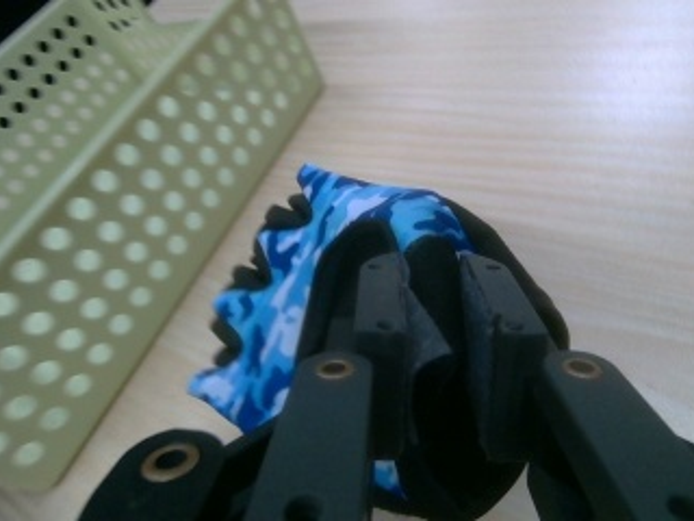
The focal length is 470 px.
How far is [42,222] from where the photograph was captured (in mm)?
186

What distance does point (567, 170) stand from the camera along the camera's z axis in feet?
0.66

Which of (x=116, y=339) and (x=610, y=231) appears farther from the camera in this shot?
(x=116, y=339)

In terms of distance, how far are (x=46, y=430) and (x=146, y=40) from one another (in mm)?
287

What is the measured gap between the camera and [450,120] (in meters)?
0.25

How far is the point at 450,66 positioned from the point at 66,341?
9.49 inches

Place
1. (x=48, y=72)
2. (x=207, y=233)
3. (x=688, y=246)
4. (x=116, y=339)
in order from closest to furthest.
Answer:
1. (x=688, y=246)
2. (x=116, y=339)
3. (x=207, y=233)
4. (x=48, y=72)

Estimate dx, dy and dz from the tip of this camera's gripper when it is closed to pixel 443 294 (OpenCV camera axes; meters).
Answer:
(0.002, 0.000, -0.017)

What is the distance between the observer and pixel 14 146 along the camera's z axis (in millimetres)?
350

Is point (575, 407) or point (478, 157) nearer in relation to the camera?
point (575, 407)

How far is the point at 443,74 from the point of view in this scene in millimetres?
272

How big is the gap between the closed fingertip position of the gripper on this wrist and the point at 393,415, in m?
0.04

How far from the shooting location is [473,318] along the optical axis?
8.5 cm

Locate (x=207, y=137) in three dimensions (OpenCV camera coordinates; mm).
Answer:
(-68, -61, 239)

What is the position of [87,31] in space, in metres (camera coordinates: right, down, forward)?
(-0.195, -0.174, 0.372)

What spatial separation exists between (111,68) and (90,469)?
1.021 feet

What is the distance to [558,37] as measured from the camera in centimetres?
25.2

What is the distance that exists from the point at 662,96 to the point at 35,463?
1.036 ft

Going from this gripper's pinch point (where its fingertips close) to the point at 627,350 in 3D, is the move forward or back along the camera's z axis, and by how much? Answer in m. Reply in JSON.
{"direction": "forward", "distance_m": 0.042}

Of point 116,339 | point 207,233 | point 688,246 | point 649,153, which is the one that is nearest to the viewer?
point 688,246

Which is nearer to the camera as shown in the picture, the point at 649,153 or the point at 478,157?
the point at 649,153

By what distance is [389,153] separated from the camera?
0.25m

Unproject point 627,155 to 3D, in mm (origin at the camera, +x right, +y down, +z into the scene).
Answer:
(122, -46, 194)

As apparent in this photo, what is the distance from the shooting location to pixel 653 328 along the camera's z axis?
0.502 ft

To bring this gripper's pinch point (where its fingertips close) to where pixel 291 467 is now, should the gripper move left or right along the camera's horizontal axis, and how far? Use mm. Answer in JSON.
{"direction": "left", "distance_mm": 24}

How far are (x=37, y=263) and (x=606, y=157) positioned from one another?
23.5 centimetres

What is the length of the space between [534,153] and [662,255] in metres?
0.07
